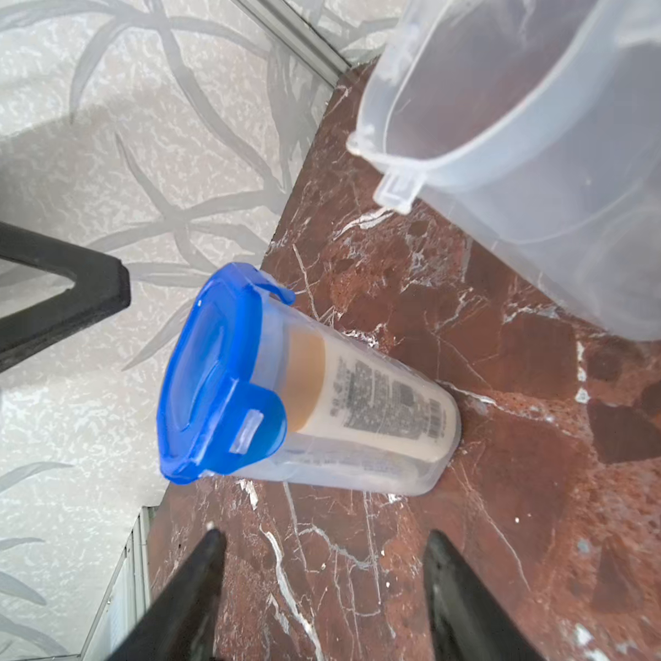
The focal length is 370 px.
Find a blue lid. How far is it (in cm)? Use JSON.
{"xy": [220, 418], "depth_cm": 12.6}
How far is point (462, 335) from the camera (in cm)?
23.3
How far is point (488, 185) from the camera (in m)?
0.085
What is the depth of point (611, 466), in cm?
15.4
